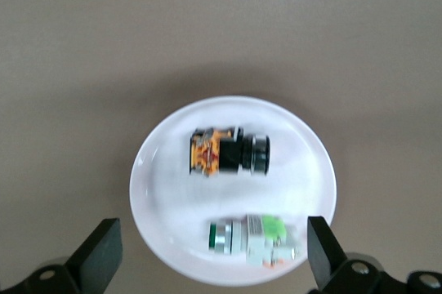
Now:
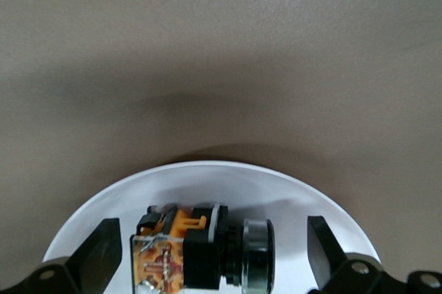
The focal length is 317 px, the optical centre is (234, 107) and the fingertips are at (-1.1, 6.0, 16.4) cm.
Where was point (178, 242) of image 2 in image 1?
[216, 141]
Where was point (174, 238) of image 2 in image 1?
[214, 139]
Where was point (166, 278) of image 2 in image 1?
[208, 163]
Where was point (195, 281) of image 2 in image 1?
[225, 164]
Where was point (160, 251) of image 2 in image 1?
[206, 147]
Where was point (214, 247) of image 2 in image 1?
[236, 145]
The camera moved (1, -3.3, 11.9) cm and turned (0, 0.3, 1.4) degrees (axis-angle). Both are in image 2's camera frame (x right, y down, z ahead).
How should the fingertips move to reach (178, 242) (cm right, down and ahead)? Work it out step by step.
In image 1: (216, 141)
Lens distortion: small
With the camera's turn undone = (216, 141) rotated by (0, -0.3, -1.4) degrees = (215, 141)
Parallax in y = 141 - 242 = -101 px
Pixels from centre = 141 - 107 = 34 px
Depth = (focal length * move down - pixels from centre * move ahead) / parallax = (317 * (-3.3) - 34 * 11.9) / (-101) = (-1046.1 - 404.6) / (-101) = -1450.7 / (-101) = 14.4 cm
Right of the camera = (x - centre x) * depth / focal length = (178 - 234) * 14.4 / 317 = -2.5 cm
Down from the camera = (y - centre y) * depth / focal length = (242 - 107) * 14.4 / 317 = 6.1 cm
Offset = (right, down, depth) - fingertips = (-2.5, 6.1, 14.4) - (-1.1, 6.0, 16.4) = (-1.4, 0.1, -2.0) cm
Between the fingers? yes
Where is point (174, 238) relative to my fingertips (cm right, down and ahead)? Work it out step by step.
In image 1: (214, 139)
Lens distortion: small
With the camera's turn undone = (214, 139) rotated by (0, -0.3, -1.4) degrees = (213, 140)
Parallax in y = 140 - 238 = -98 px
Pixels from centre = 140 - 107 = 33 px
Depth = (focal length * move down - pixels from centre * move ahead) / parallax = (317 * (-3.3) - 33 * 11.9) / (-98) = (-1046.1 - 392.7) / (-98) = -1438.8 / (-98) = 14.7 cm
Right of the camera = (x - centre x) * depth / focal length = (174 - 234) * 14.7 / 317 = -2.8 cm
Down from the camera = (y - centre y) * depth / focal length = (238 - 107) * 14.7 / 317 = 6.1 cm
Offset = (right, down, depth) - fingertips = (-2.8, 6.1, 14.7) - (-1.1, 6.0, 16.4) = (-1.7, 0.1, -1.7) cm
Between the fingers? yes
